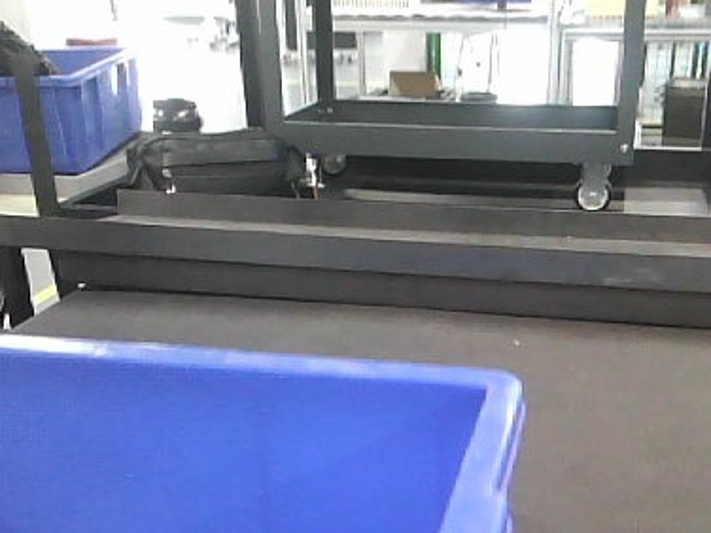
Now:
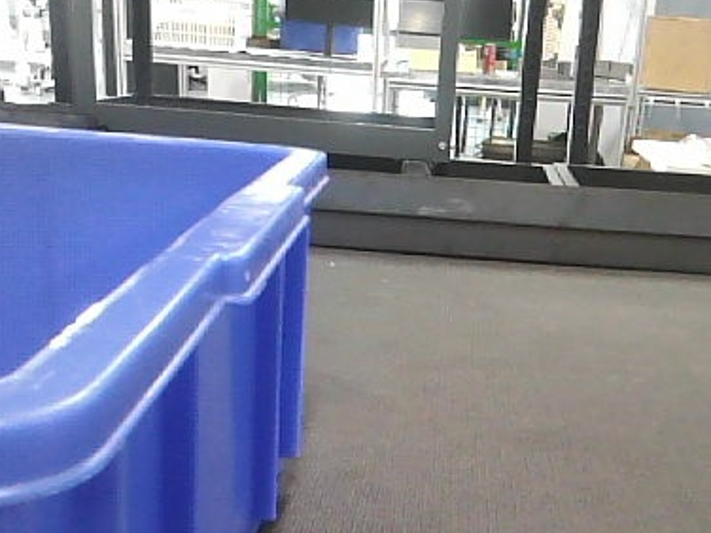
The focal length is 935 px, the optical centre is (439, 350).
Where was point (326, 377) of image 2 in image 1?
[517, 517]
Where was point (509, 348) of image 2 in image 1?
[703, 472]
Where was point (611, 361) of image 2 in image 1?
out of view
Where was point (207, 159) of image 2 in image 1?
[409, 392]
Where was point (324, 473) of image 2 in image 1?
out of view
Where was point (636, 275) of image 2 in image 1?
out of view
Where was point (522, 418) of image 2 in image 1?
out of view
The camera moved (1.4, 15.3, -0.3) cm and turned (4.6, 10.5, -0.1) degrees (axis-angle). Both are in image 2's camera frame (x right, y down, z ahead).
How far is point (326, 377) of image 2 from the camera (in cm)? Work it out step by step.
Match in image 1: (517, 517)
Lens distortion: small
Without the rotation = (517, 517) rotated by (-4.6, -10.5, 0.1) degrees = (345, 596)
Disparity in y = 596 - 377 = 219 px
Pixels from centre = 596 - 350 = 246 px
Depth = (focal length × move down - pixels from centre × move ahead) / disparity = (935 × 15.3 - 246 × (-0.3)) / 219 = (14305.5 - (-73.8)) / 219 = 14379.3 / 219 = 65.7 cm
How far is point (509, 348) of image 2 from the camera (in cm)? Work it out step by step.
Match in image 1: (703, 472)
Lens distortion: small
Without the rotation = (703, 472) rotated by (-4.6, -10.5, 0.1) degrees = (527, 544)
Disparity in y = 544 - 348 = 196 px
Pixels from centre = 544 - 350 = 194 px
Depth = (focal length × move down - pixels from centre × move ahead) / disparity = (935 × 15.3 - 194 × (-0.3)) / 196 = (14305.5 - (-58.2)) / 196 = 14363.7 / 196 = 73.3 cm
